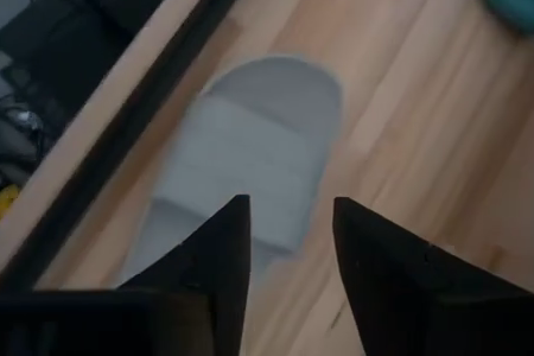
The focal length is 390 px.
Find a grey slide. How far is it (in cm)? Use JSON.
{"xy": [249, 152], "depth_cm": 22.5}
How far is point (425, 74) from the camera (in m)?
0.318
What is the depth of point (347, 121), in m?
0.301
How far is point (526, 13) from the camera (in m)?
0.323
